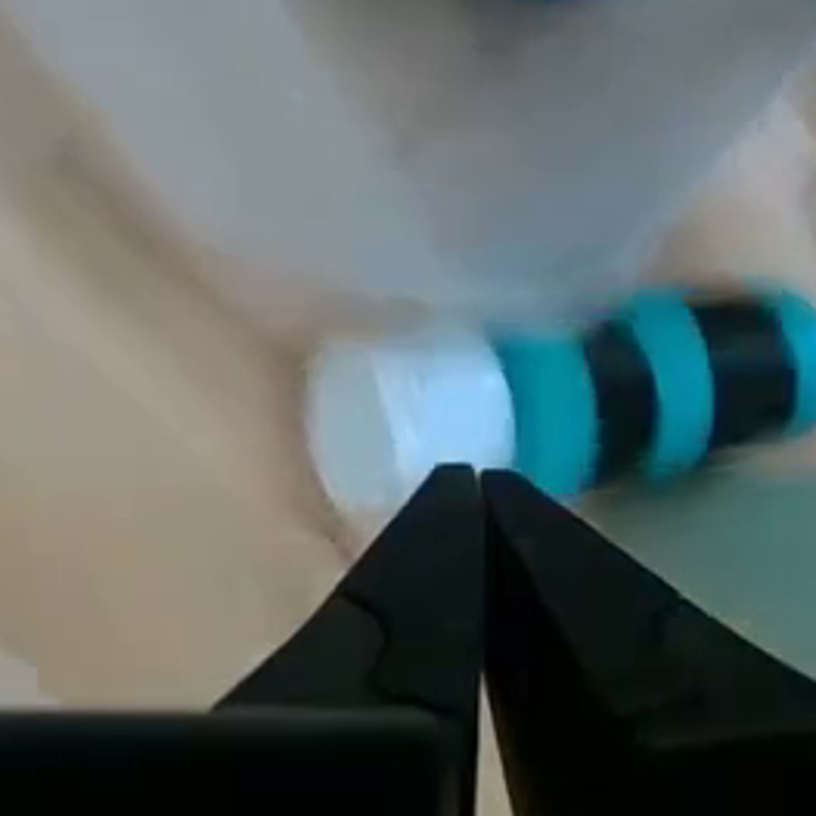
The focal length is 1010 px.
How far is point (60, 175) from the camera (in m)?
0.145
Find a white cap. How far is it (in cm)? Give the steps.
Position in the image: (408, 392)
Edge pixels: (307, 438), (510, 413)
Size in pixels = √((510 − 307)² + (438 − 413)²) = 205 px
Actual size ≈ 3.4 cm
Distance = focal length × actual size ÷ size in pixels = 1010 × 3.4 ÷ 205 = 16.8 cm
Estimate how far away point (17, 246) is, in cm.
14.2
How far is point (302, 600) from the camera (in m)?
0.168
